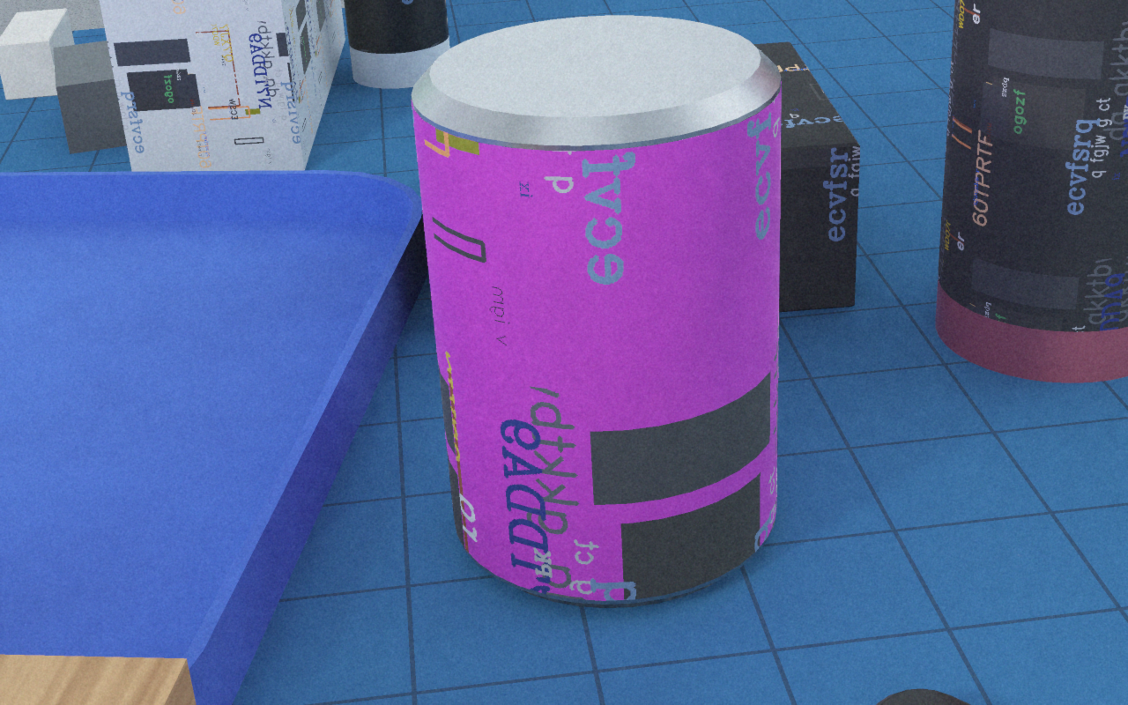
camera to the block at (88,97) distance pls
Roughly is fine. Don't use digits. sixty centimetres
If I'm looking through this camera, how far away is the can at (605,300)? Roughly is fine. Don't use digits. thirty centimetres
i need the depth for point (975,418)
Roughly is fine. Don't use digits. forty centimetres
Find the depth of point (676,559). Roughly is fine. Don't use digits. thirty-three centimetres
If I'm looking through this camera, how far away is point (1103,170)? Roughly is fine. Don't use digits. thirty-nine centimetres
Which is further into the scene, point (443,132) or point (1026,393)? point (1026,393)
